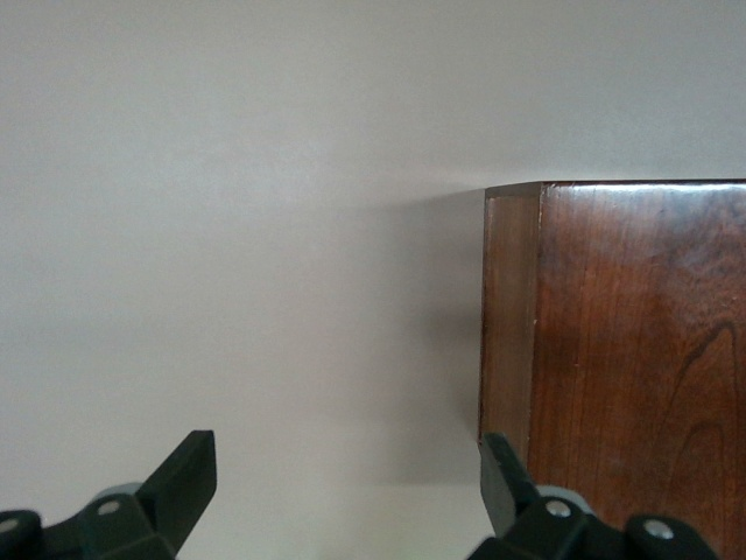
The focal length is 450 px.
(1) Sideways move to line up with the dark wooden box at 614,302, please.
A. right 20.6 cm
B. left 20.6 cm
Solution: A. right 20.6 cm
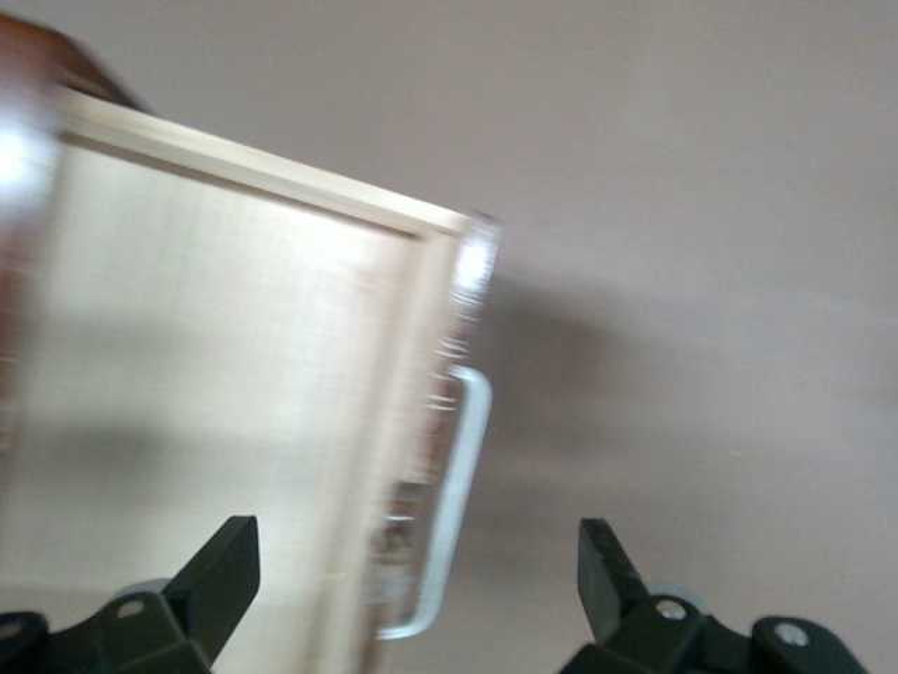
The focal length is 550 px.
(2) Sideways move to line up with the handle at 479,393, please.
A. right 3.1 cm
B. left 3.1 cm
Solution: A. right 3.1 cm
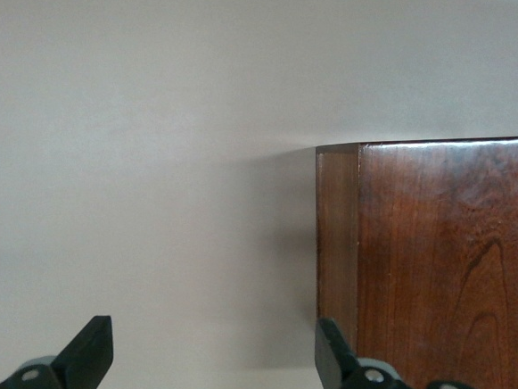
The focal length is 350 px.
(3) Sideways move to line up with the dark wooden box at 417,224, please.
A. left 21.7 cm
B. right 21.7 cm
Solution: B. right 21.7 cm
